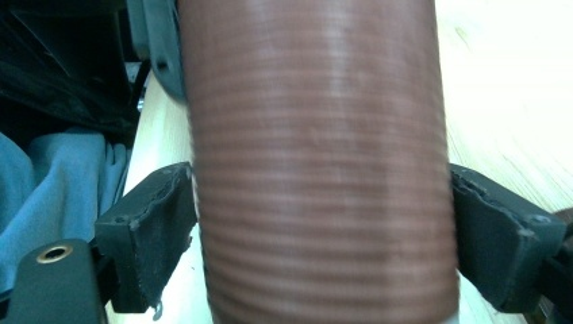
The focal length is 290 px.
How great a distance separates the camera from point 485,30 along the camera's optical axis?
0.315m

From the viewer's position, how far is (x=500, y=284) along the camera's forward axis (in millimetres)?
66

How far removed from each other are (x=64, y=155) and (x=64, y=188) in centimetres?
3.5

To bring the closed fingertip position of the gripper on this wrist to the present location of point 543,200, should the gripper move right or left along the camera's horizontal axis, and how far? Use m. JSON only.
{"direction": "right", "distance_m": 0.170}

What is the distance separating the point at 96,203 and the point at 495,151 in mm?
309

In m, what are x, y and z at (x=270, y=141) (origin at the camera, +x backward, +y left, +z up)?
(-0.057, 0.003, 0.004)

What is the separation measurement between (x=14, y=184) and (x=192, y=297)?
6.41 inches

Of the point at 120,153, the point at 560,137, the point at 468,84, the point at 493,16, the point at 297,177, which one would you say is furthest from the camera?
the point at 493,16

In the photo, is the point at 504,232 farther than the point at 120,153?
No

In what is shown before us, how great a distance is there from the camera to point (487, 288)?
70mm

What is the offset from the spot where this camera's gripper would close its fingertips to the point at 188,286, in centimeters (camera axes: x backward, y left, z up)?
(-8.2, 7.3, -7.7)

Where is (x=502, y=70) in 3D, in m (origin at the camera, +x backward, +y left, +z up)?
(-0.277, -0.206, 0.087)

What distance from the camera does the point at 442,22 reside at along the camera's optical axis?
0.329 metres

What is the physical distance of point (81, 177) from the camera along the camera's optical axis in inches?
8.77

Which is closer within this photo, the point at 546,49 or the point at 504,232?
the point at 504,232

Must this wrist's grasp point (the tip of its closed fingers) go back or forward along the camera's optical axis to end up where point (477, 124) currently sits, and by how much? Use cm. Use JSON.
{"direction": "forward", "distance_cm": 13.2}

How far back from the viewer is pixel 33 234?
0.556 ft

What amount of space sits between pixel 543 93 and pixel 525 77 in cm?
2.3

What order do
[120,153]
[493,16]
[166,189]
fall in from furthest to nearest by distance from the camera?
[493,16] > [120,153] > [166,189]

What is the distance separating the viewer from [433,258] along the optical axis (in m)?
0.061

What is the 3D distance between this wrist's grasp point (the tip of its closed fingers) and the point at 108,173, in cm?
21.5

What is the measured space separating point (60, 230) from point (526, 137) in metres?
0.348

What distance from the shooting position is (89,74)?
1.019ft

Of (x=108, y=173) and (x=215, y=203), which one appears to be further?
(x=108, y=173)

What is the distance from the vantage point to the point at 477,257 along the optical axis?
7.1 cm

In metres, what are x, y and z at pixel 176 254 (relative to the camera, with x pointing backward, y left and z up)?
(-0.080, 0.030, -0.025)

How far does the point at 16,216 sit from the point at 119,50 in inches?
8.81
